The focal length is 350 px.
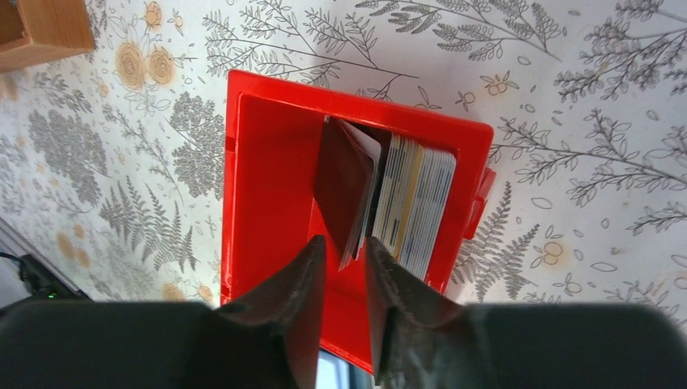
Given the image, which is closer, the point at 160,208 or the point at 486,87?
the point at 486,87

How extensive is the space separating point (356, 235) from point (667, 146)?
148 millimetres

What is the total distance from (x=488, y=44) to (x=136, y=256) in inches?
15.69

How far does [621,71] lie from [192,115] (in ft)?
0.934

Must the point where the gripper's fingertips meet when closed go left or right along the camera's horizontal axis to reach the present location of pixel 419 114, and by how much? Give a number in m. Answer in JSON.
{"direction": "right", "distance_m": 0.027}

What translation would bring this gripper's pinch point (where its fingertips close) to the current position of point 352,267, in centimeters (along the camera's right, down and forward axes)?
(0.5, 3.1, 10.1)

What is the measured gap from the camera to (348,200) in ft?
0.581

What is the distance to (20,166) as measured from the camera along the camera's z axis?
0.462 m

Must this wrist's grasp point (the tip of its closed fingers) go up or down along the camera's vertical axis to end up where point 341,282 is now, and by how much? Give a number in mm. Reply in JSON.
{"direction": "down", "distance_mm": 44}

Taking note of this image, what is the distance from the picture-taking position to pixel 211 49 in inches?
10.23

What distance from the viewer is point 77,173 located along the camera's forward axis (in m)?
0.399

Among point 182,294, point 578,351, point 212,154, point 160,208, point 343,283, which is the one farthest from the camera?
point 182,294

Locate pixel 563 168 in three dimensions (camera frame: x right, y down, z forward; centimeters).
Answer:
(11.1, -1.6, 17.8)

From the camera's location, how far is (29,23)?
279mm

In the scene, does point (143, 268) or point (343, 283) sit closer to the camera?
point (343, 283)

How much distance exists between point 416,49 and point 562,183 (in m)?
0.106

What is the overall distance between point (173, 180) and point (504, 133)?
0.918 ft

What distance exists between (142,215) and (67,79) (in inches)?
6.30

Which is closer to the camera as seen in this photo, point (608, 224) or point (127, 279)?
point (608, 224)

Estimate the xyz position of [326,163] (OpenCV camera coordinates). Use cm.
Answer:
(-1.3, -2.2, 21.8)

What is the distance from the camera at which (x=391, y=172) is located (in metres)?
0.148

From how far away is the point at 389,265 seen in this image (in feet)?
0.342

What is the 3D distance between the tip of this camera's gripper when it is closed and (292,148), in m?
0.081

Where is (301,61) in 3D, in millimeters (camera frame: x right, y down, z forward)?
(-30, -90, 229)

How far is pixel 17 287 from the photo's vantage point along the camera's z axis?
58.5cm

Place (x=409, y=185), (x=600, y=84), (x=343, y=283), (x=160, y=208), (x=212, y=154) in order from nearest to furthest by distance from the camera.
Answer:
1. (x=409, y=185)
2. (x=600, y=84)
3. (x=343, y=283)
4. (x=212, y=154)
5. (x=160, y=208)

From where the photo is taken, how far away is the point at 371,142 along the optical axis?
161mm
